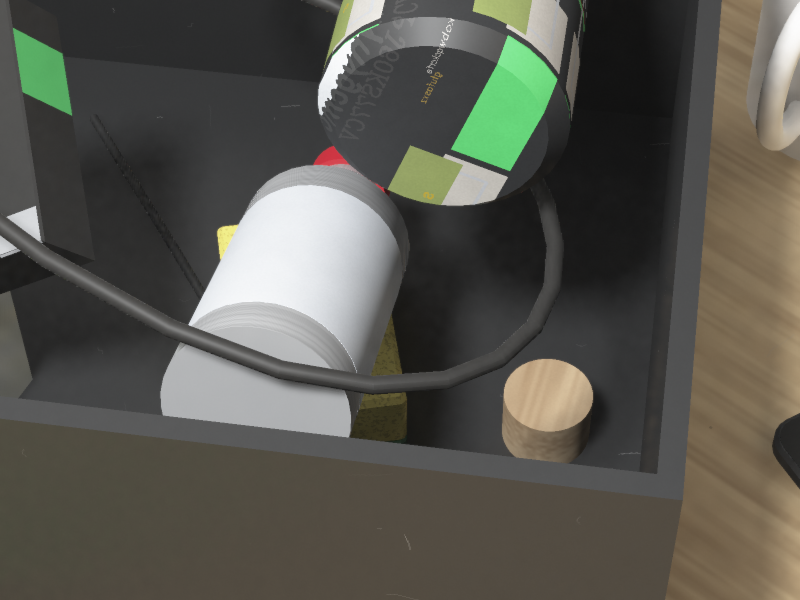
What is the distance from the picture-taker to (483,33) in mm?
608

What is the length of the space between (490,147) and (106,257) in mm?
222

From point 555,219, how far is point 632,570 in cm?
14.4

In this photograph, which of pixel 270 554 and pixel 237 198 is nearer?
pixel 270 554

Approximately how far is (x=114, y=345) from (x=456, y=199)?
18.2cm

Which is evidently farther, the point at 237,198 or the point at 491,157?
the point at 237,198

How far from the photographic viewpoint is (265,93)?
857 millimetres

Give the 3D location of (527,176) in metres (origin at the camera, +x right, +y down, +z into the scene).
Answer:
(0.039, -0.038, 0.642)

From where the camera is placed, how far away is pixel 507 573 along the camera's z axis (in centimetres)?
57.7

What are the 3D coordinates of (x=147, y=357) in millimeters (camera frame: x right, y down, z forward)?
(-94, 21, 773)

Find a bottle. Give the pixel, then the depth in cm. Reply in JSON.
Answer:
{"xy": [296, 301], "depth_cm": 62.8}

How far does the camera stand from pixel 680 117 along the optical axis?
28.17 inches

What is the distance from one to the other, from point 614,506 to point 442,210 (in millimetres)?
291

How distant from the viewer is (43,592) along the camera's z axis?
626 millimetres

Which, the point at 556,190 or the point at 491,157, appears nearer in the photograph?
the point at 491,157

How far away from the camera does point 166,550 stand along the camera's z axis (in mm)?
595

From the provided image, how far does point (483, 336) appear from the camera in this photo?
0.778m

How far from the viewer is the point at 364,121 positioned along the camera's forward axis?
63.6 cm
